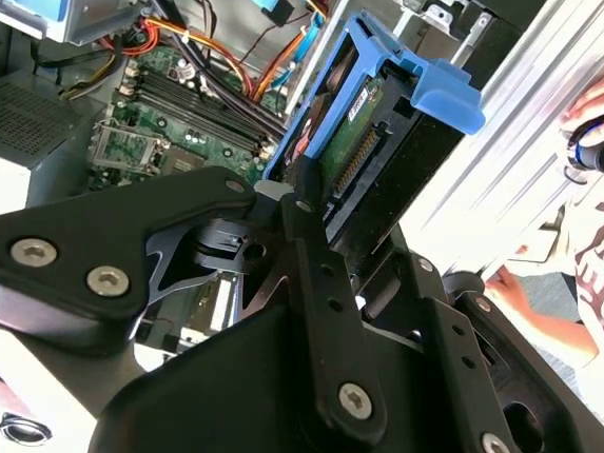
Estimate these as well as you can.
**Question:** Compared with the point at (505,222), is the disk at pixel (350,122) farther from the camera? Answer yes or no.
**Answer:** no

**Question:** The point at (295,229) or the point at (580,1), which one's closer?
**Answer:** the point at (295,229)

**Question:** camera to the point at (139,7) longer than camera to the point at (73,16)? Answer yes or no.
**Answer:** yes

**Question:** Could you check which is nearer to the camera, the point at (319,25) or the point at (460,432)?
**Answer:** the point at (460,432)

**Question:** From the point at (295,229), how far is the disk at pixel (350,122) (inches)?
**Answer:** 1.9 inches

